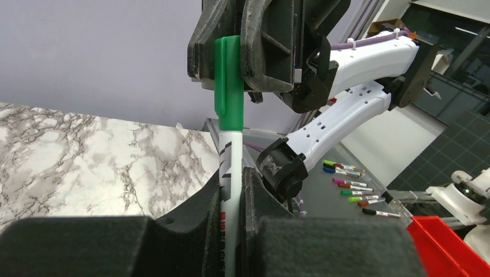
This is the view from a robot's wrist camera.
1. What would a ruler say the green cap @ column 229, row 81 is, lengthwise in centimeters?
3.8 cm.
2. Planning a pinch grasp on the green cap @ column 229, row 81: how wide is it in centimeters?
1.2 cm.
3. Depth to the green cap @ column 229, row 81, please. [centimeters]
10.2 cm.
